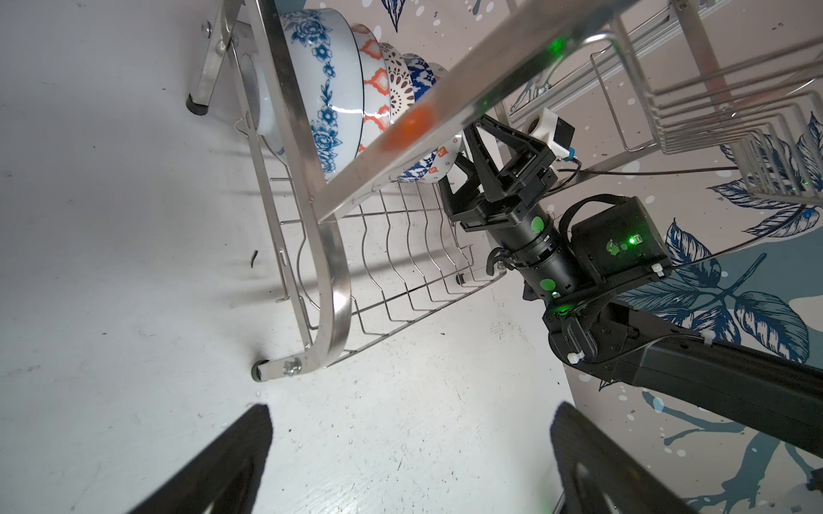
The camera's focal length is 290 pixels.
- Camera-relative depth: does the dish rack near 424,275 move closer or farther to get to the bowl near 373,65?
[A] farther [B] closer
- B
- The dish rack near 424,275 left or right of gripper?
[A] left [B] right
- B
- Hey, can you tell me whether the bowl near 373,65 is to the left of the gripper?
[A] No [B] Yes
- B
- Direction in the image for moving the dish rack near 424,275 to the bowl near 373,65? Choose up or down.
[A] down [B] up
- B
